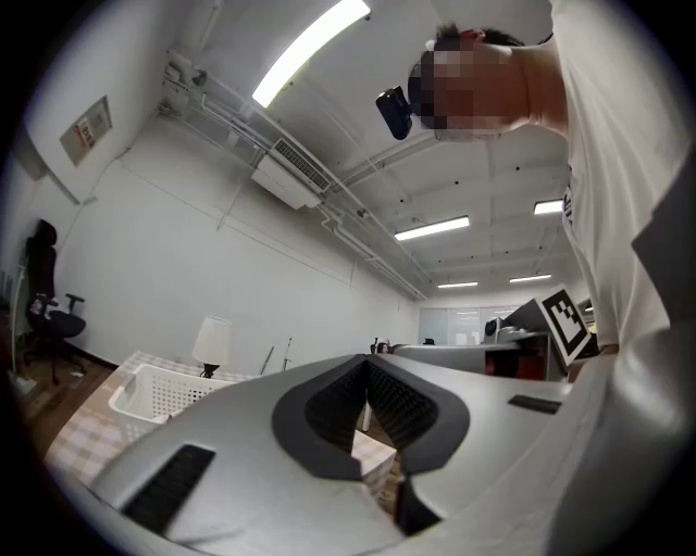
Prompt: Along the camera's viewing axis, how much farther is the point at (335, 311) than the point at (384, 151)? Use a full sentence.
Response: Behind the point at (384, 151), at a greater camera distance, sits the point at (335, 311), by 1.18 metres.

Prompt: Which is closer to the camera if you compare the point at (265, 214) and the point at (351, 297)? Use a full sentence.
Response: Of the point at (265, 214) and the point at (351, 297), nearest the camera position is the point at (265, 214).

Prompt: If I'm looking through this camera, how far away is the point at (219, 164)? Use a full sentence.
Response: In camera coordinates, the point at (219, 164) has a depth of 1.50 metres.

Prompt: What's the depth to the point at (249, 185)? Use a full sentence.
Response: The point at (249, 185) is at a depth of 1.84 metres.

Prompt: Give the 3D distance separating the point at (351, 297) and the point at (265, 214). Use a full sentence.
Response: The actual distance between the point at (351, 297) and the point at (265, 214) is close to 2.05 metres.

